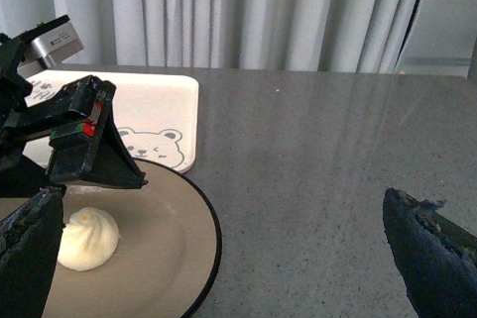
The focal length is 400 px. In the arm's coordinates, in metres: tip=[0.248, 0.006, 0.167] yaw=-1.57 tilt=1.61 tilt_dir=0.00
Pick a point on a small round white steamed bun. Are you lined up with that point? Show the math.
Small round white steamed bun: pixel (90, 231)
Spot straight below the gripper: below the image
Offset right in the image ≈ -0.090 m
Offset up in the image ≈ 0.171 m
Image right, in the arm's axes = (cos(yaw), sin(yaw)) = (cos(-1.57), sin(-1.57)) = (0.001, -1.000)
Image up, in the arm's axes = (-sin(yaw), cos(yaw)) = (1.000, 0.001)
Move = offset right × image right + offset up × image up = -0.090 × (0.001, -1.000) + 0.171 × (1.000, 0.001) = (0.171, 0.090) m
New position = tip + move = (0.248, 0.006) + (0.171, 0.090) = (0.419, 0.096) m
Length of the move = √(0.171² + 0.090²) = 0.193 m
Lined up (within 0.02 m)? 0.193 ≥ 0.02, so no
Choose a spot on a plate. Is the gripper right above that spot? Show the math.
Plate: pixel (139, 297)
Spot straight below the gripper: below the image
Offset right in the image ≈ -0.048 m
Offset up in the image ≈ 0.136 m
Image right, in the arm's axes = (cos(yaw), sin(yaw)) = (cos(-1.57), sin(-1.57)) = (0.001, -1.000)
Image up, in the arm's axes = (-sin(yaw), cos(yaw)) = (1.000, 0.001)
Move = offset right × image right + offset up × image up = -0.048 × (0.001, -1.000) + 0.136 × (1.000, 0.001) = (0.136, 0.048) m
New position = tip + move = (0.248, 0.006) + (0.136, 0.048) = (0.384, 0.054) m
Length of the move = √(0.136² + 0.048²) = 0.144 m
Lined up (within 0.02 m)? 0.144 ≥ 0.02, so no
